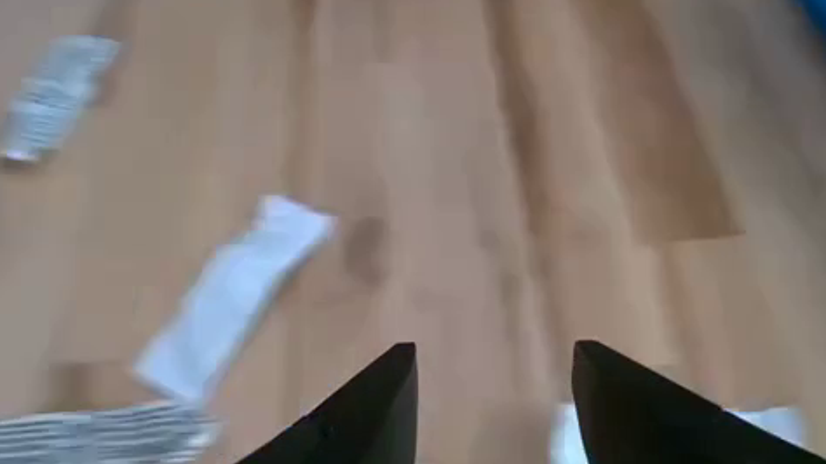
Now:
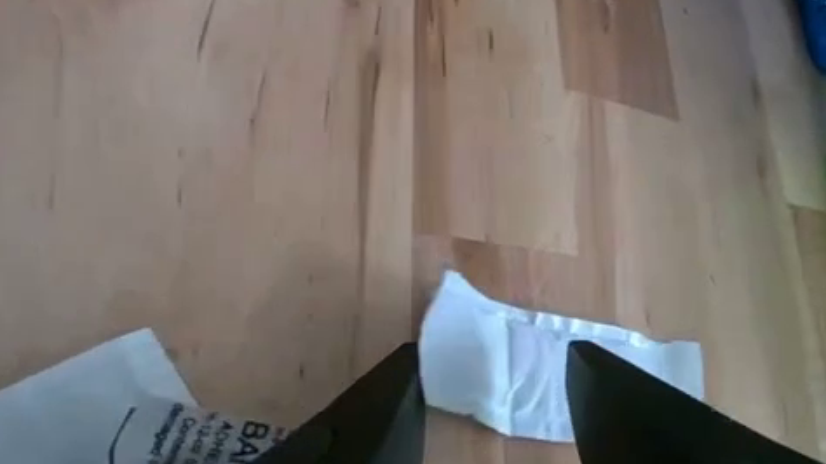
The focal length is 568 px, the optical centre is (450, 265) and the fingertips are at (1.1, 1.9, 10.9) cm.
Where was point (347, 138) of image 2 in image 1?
[502, 329]
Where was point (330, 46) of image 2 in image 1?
[483, 277]
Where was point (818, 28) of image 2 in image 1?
out of view
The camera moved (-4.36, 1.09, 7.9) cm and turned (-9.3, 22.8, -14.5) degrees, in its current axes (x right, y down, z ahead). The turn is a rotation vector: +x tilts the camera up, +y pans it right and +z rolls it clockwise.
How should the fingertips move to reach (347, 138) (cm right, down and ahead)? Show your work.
Same point in image 1: (502, 329)
Lens distortion: small
Without the rotation = (502, 329) rotated by (9.3, -22.8, 14.5) degrees = (266, 219)
Shift in x = 266 - 347 = -81 px
Pixels from centre = 266 - 450 = -184 px
Depth = (focal length * move right - pixels from centre * move ahead) / shift = (568 * (-4.36) - (-184) * 7.9) / (-81) = (-2476.48 - (-1453.6)) / (-81) = -1022.88 / (-81) = 12.6 cm
Right of the camera = (x - centre x) * depth / focal length = (347 - 450) * 12.6 / 568 = -2.3 cm
Down from the camera = (y - centre y) * depth / focal length = (138 - 265) * 12.6 / 568 = -2.8 cm
From the fingertips = (right, down, depth) - fingertips = (-2.3, -2.8, 12.6) - (1.1, 1.9, 10.9) = (-3.4, -4.7, 1.7) cm
Between the fingers? no
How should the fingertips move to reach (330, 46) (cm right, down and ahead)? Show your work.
Same point in image 1: (483, 277)
Lens distortion: small
Without the rotation = (483, 277) rotated by (9.3, -22.8, 14.5) degrees = (258, 160)
Shift in y = 160 - 46 = 114 px
Pixels from centre = 160 - 265 = -105 px
Depth = (focal length * move down - pixels from centre * move ahead) / shift = (568 * 1.09 - (-105) * 7.9) / 114 = (619.12 - (-829.5)) / 114 = 1448.62 / 114 = 12.7 cm
Right of the camera = (x - centre x) * depth / focal length = (330 - 450) * 12.7 / 568 = -2.7 cm
Down from the camera = (y - centre y) * depth / focal length = (46 - 265) * 12.7 / 568 = -4.9 cm
From the fingertips = (right, down, depth) - fingertips = (-2.7, -4.9, 12.7) - (1.1, 1.9, 10.9) = (-3.8, -6.8, 1.8) cm
Between the fingers? no
